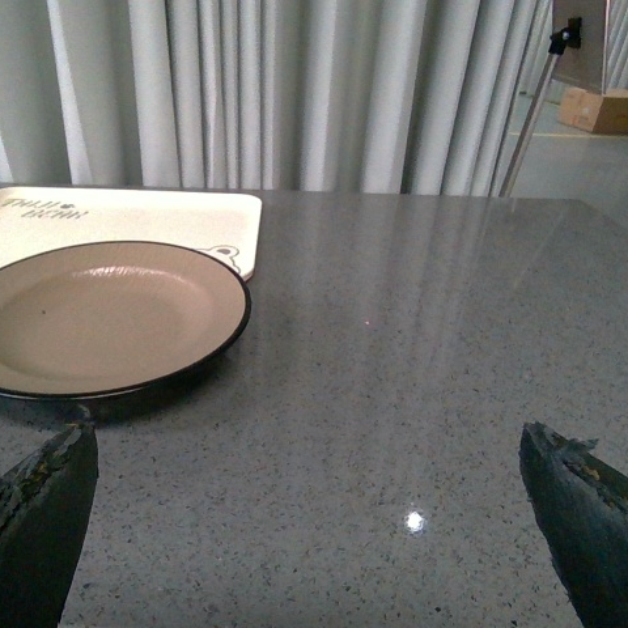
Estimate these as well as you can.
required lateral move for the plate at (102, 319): left
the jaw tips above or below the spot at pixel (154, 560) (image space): above
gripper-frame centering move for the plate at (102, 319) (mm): left: 133, down: 141
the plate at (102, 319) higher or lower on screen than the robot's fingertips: higher
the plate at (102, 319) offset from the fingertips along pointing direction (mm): 289
